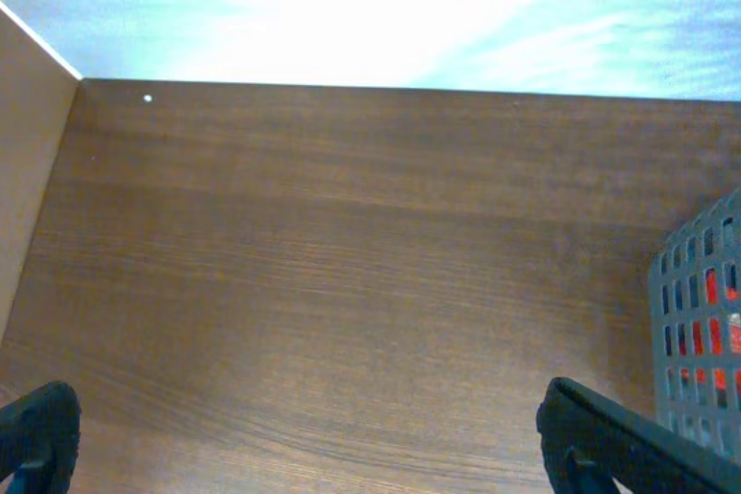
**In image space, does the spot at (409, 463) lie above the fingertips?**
No.

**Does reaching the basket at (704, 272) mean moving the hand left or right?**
The lateral correction needed for the basket is to the right.

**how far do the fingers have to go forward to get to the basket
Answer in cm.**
To be level with the basket, the gripper must still advance 23.5 centimetres.

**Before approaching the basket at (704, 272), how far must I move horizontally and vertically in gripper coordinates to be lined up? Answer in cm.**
To center the basket at (704, 272) on the tool axis, the gripper moves 30.0 centimetres to the right and 9.8 centimetres down.

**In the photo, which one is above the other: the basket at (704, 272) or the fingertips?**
The basket at (704, 272) appears above the fingertips in the photo.

